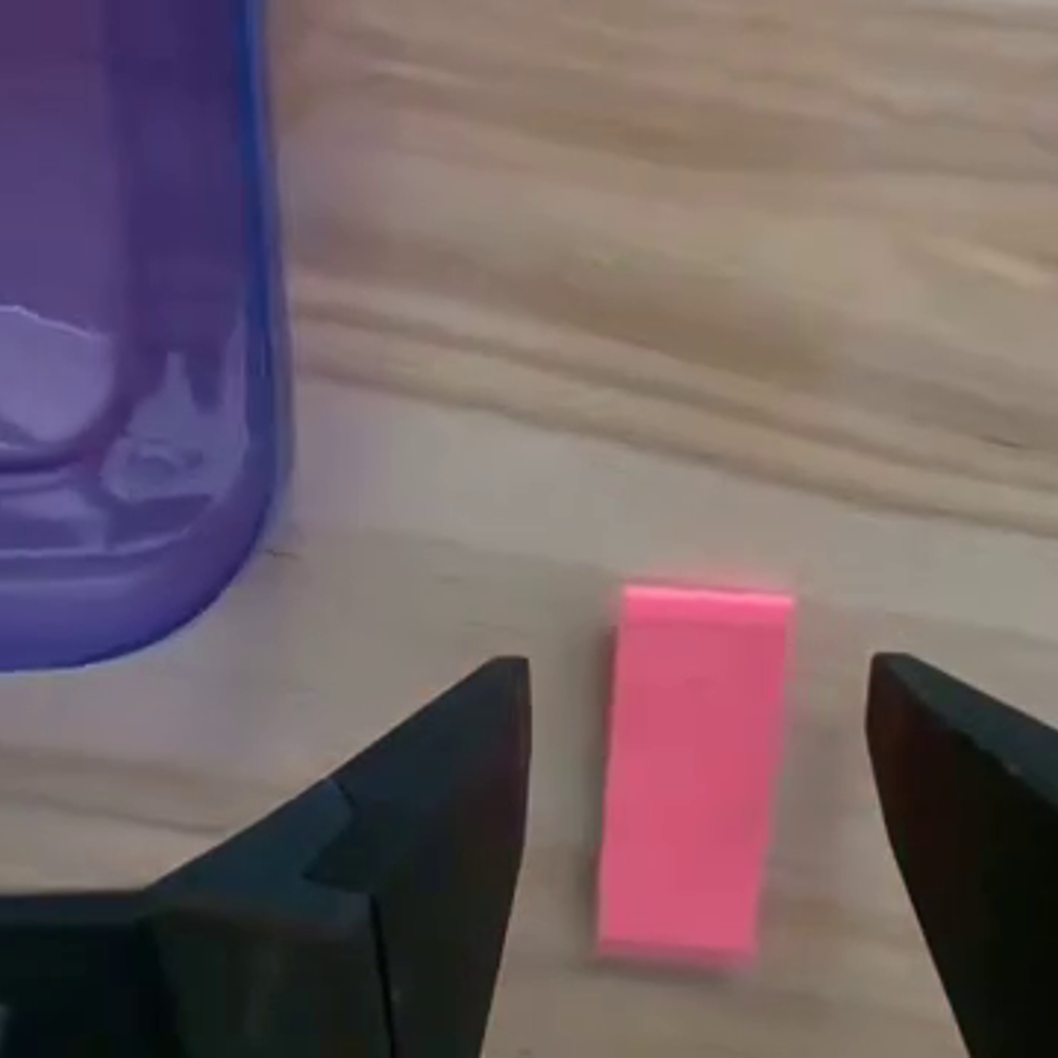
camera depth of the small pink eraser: 11.5 centimeters
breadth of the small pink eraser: 2.0 centimeters
